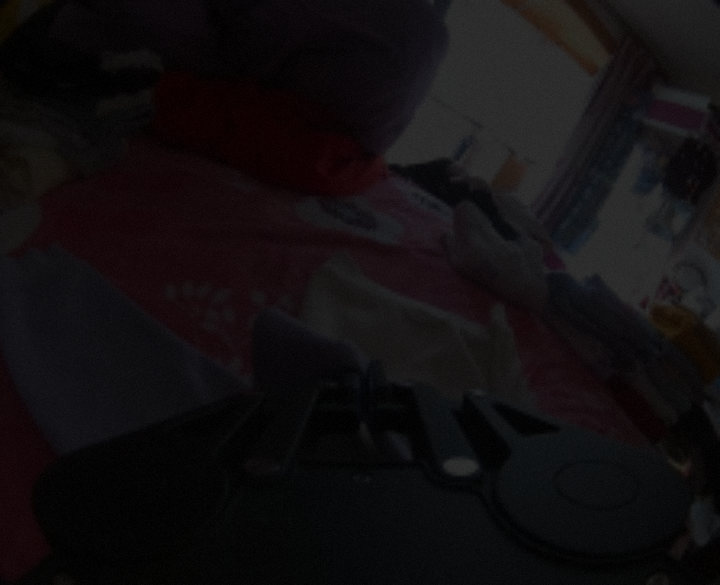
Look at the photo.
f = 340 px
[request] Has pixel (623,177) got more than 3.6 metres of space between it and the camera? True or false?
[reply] False
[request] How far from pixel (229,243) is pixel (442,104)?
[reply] About 3.44 metres apart.
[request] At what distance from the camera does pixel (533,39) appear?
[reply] Approximately 2.45 metres.
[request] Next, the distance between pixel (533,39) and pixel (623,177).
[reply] 2.04 metres or so.
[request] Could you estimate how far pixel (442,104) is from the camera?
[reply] Pixel (442,104) sits about 3.04 metres away.
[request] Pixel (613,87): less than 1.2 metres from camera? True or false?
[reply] False
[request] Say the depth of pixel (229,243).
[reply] Close to 0.33 metres.
